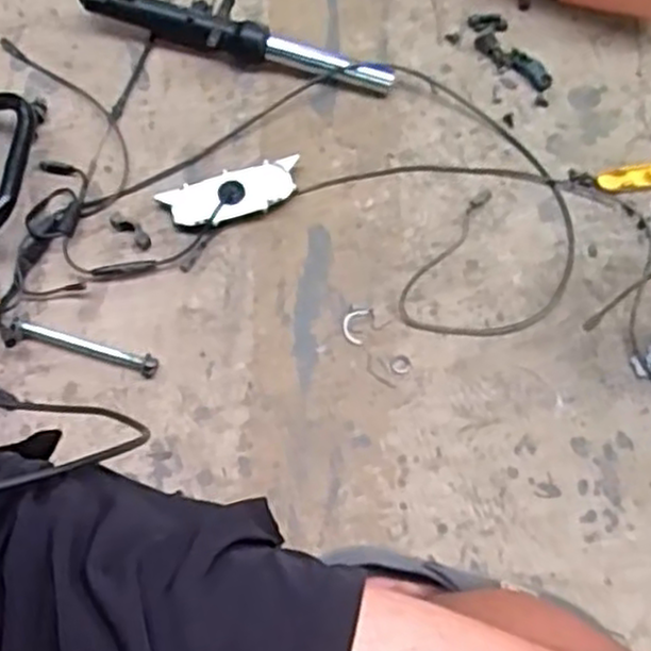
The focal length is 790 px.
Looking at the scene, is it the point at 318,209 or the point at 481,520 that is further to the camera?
the point at 318,209

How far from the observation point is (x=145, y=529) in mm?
344

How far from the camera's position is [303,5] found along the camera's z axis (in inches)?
36.04

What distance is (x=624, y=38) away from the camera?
3.001 ft

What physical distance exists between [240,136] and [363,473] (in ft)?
1.252

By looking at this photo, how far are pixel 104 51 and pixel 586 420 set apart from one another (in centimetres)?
64.5

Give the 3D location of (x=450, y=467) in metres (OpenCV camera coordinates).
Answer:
(0.116, 0.133, 0.746)

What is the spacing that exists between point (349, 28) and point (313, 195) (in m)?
0.216

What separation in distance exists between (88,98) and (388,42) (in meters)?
0.342

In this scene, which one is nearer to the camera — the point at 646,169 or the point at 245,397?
the point at 245,397

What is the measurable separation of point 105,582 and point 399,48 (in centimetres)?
74.8

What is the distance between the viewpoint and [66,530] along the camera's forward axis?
0.339 metres

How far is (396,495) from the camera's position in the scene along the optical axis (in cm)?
73.8

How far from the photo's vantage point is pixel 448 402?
77.2 cm

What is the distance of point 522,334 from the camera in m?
0.798

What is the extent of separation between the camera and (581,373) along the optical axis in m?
0.785

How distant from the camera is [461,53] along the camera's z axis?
907 mm

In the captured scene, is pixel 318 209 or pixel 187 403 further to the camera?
pixel 318 209

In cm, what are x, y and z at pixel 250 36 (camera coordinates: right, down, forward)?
(-8.2, -31.0, 85.4)

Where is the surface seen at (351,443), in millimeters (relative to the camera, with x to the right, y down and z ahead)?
(24, 112, 754)

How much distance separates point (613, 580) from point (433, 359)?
25.4 centimetres
